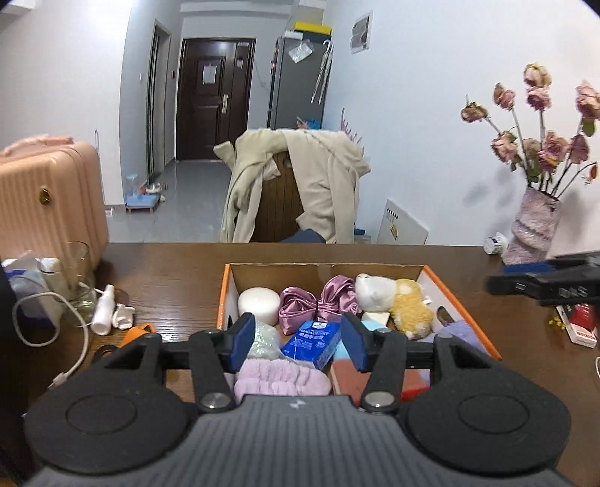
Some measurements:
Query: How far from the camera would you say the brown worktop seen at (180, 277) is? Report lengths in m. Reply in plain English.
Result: Along the camera's viewing axis, the brown worktop seen at (180, 277) is 0.460 m out.
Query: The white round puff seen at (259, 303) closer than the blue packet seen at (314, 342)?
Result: No
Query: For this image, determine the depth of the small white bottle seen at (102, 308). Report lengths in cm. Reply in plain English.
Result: The range from the camera to the small white bottle seen at (102, 308) is 32.4 cm.
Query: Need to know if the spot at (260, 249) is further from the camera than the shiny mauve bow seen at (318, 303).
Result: Yes
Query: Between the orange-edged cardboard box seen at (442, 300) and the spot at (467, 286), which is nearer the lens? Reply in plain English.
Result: Of the spot at (467, 286) and the orange-edged cardboard box seen at (442, 300), the lower depth value goes to the orange-edged cardboard box seen at (442, 300).
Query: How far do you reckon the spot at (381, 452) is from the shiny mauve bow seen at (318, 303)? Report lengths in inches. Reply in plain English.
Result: The distance of the spot at (381, 452) from the shiny mauve bow seen at (318, 303) is about 14.0 in.
